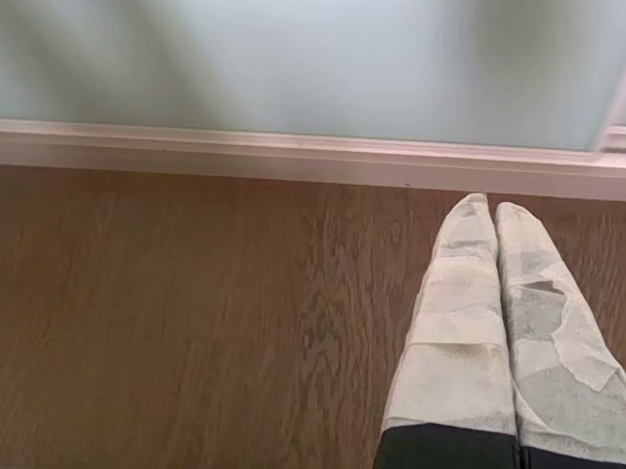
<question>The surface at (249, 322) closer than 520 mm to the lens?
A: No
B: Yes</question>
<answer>A</answer>
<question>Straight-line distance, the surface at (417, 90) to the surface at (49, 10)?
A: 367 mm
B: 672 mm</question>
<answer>A</answer>
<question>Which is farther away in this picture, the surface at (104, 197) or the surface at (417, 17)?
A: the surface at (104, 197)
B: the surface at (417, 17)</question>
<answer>A</answer>
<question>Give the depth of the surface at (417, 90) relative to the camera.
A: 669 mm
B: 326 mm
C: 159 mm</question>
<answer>A</answer>
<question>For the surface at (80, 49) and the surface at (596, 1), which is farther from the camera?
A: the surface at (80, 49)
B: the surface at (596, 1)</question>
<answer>A</answer>
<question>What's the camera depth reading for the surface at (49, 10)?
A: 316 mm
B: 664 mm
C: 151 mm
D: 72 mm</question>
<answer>B</answer>
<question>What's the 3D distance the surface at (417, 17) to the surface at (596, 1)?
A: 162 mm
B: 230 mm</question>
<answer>A</answer>
